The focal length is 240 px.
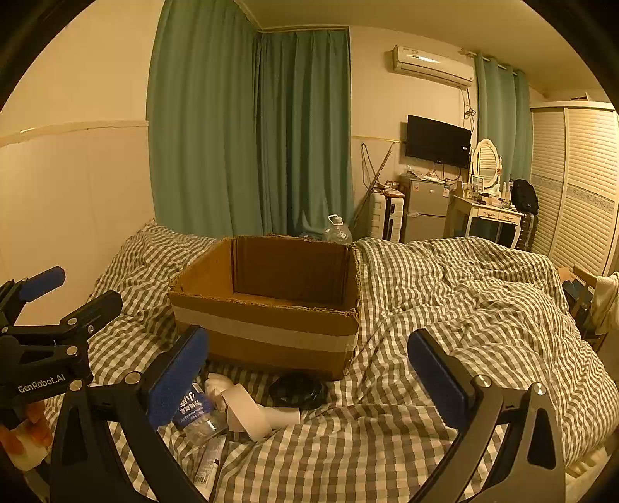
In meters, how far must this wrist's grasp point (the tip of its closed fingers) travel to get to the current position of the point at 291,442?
0.193

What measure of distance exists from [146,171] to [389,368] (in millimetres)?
1069

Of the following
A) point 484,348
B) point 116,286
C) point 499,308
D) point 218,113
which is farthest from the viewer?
point 218,113

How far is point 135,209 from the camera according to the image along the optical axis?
749 mm

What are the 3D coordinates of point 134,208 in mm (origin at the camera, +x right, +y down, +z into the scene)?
(-684, -198, 739)

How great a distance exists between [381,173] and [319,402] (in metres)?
2.304

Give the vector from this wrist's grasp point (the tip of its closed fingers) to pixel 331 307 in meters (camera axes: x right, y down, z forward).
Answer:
(0.049, 0.069, 0.388)

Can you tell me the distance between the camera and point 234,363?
0.346 meters

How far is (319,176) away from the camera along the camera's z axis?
2.255 m

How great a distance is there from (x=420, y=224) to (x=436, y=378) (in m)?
2.155

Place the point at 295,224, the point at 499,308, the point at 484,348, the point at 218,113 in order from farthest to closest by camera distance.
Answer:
the point at 295,224 > the point at 218,113 > the point at 499,308 > the point at 484,348

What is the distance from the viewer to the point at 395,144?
6.789ft

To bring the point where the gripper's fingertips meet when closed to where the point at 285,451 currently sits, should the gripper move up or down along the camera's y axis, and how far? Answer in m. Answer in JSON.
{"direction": "down", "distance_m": 0.173}

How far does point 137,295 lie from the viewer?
406 mm

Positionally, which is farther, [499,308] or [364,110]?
[364,110]

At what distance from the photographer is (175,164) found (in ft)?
3.478

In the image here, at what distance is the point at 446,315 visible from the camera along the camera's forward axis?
0.453 meters

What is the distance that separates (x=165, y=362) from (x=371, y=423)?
0.243 meters

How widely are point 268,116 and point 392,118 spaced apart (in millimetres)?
1256

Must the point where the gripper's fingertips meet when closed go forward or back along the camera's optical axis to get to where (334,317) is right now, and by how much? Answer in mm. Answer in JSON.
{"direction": "forward", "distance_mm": 152}

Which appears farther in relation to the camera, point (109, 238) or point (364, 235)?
point (364, 235)

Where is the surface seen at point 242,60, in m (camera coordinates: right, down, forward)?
(-0.573, -1.711, 1.467)

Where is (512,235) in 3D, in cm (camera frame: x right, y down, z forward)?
(217.0, -25.8, 184.3)

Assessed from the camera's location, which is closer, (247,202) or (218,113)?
(218,113)

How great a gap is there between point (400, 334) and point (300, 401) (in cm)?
23.1

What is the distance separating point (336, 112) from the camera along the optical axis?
200.7 cm

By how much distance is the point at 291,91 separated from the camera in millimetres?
1986
